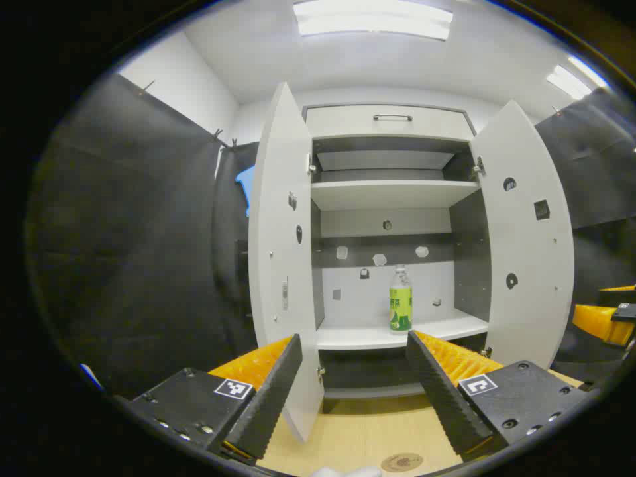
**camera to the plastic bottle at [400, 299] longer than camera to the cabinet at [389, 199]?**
no

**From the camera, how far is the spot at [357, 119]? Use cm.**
49.5 cm

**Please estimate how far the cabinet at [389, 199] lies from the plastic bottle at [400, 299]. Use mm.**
343 mm

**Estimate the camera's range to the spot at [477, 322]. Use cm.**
41.8 cm

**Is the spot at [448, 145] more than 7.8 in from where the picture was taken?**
yes

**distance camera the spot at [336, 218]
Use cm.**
74.2 cm

